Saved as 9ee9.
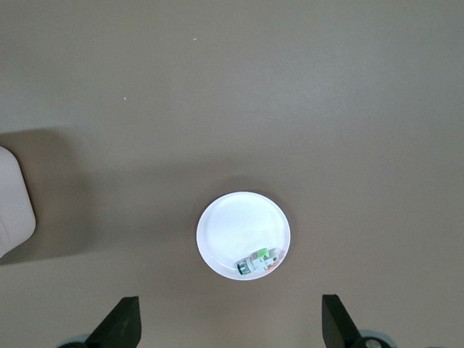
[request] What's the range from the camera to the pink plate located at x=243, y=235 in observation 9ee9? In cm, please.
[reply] 62.1 centimetres
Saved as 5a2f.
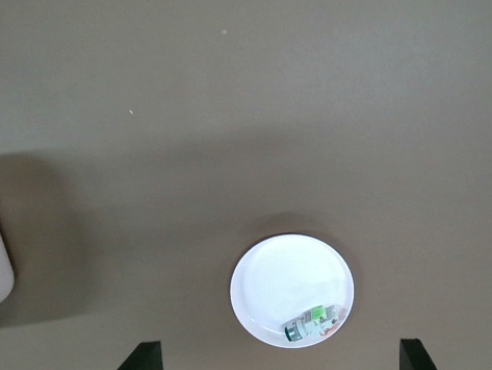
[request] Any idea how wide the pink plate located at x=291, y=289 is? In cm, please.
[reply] 18.6 centimetres
